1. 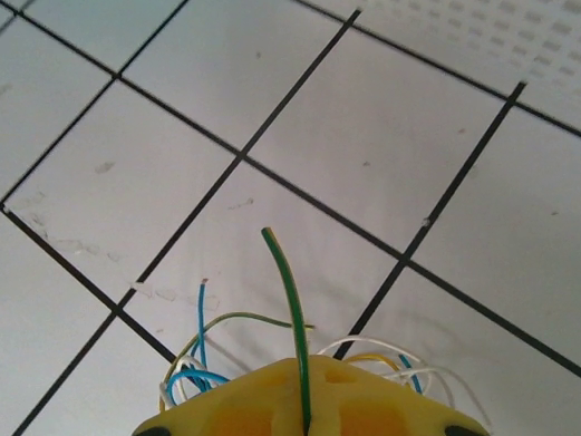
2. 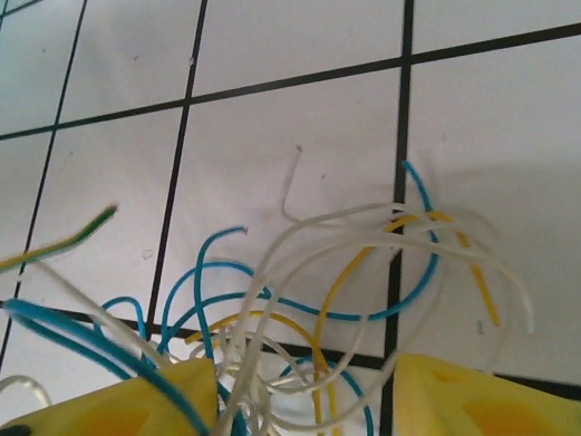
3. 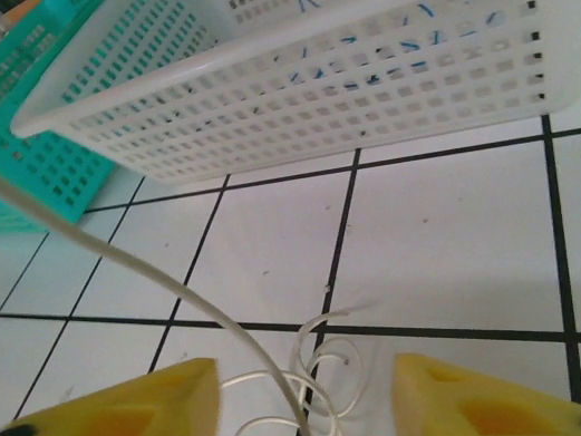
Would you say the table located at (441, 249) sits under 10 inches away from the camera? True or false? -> true
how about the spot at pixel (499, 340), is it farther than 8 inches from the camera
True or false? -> false
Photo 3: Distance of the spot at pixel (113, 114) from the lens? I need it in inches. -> 9.5 inches
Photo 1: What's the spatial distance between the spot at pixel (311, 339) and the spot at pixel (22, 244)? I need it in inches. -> 6.5 inches
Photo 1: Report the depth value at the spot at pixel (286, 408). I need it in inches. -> 2.7 inches
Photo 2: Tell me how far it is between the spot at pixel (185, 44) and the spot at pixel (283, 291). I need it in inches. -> 5.2 inches
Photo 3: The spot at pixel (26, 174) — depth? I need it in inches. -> 12.7 inches
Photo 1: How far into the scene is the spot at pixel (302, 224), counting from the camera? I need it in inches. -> 8.5 inches
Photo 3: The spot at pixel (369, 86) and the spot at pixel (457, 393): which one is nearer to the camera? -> the spot at pixel (457, 393)
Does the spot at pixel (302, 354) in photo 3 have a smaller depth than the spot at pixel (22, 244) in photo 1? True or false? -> true
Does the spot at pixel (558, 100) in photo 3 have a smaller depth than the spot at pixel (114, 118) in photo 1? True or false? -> true
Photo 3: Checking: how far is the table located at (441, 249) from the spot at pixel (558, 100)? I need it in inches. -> 3.5 inches
